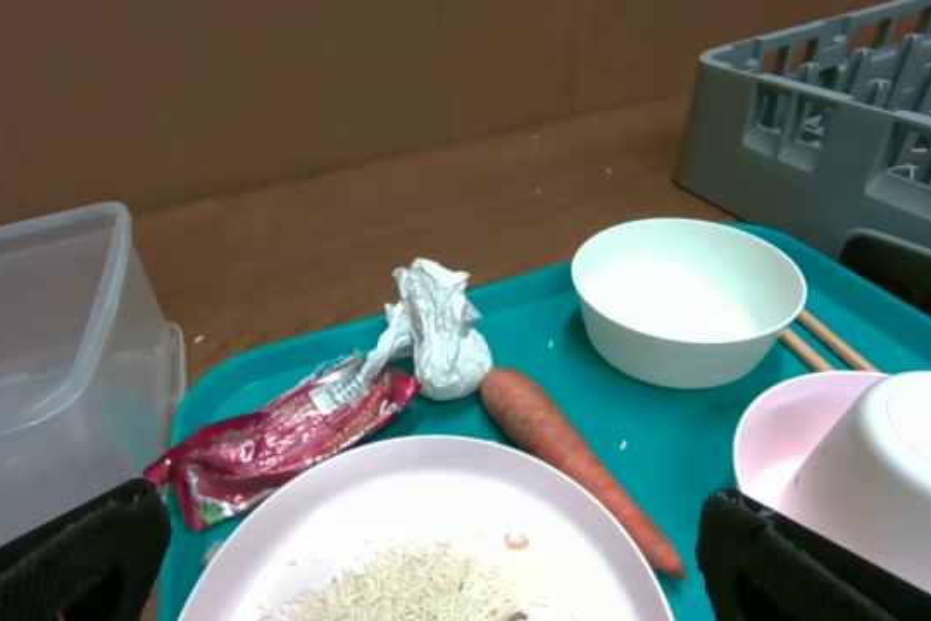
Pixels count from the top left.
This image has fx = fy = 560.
<question>Imagine a barrier running down the left edge of the frame. Which would be nearer to it sideways, the red wrapper or the white tissue?</question>
<answer>the red wrapper</answer>
<question>Suppose the red wrapper is dragged straight away from the white tissue. Which way does it move in the camera's view, right or left?</question>
<answer>left</answer>
